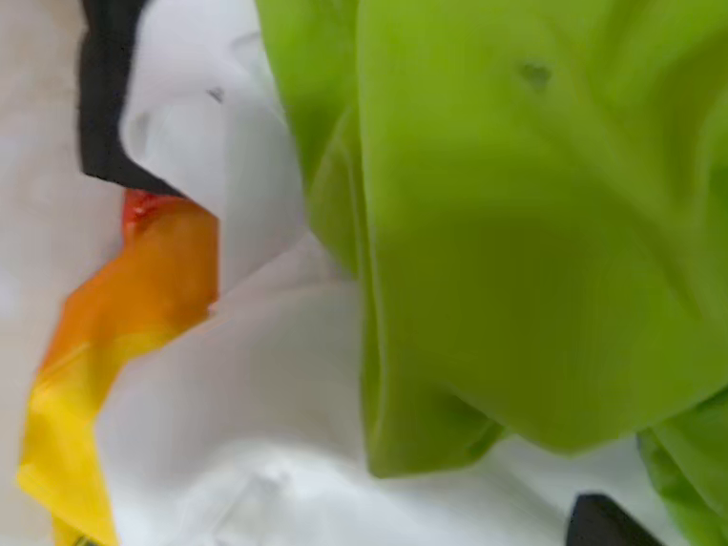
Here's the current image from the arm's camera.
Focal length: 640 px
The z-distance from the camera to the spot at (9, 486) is 19.0 centimeters.
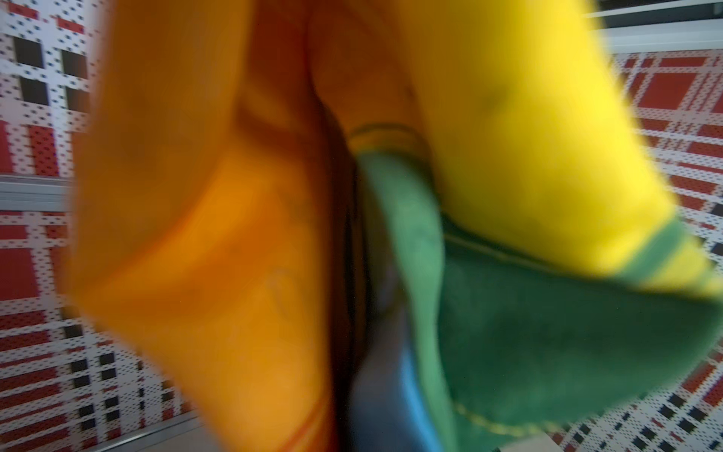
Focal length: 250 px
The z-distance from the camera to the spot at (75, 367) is 39.5 centimeters.
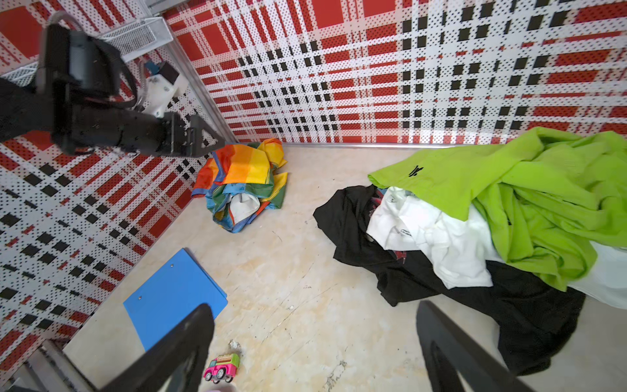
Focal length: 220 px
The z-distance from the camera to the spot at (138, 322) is 47.5 centimeters.
